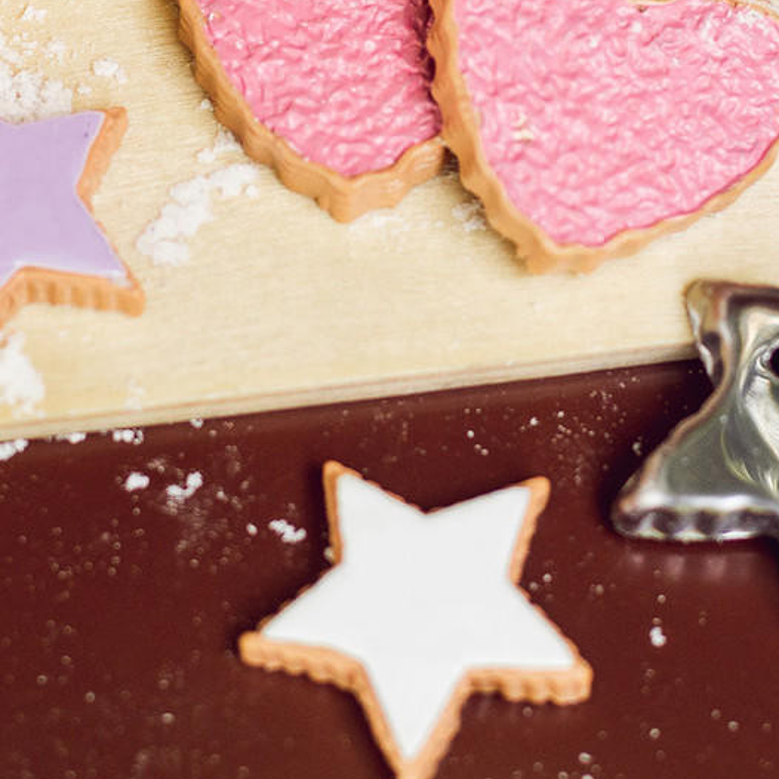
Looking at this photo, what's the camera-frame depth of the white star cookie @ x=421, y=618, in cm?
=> 41.5 centimetres.
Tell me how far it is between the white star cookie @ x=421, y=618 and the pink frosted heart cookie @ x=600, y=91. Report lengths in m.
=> Around 0.079 metres.
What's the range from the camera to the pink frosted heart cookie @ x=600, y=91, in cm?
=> It's roughly 42.8 centimetres from the lens.
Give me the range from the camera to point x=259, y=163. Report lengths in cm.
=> 44.0 centimetres.
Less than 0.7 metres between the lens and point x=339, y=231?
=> yes
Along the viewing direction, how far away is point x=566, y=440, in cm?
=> Close to 43.3 centimetres.
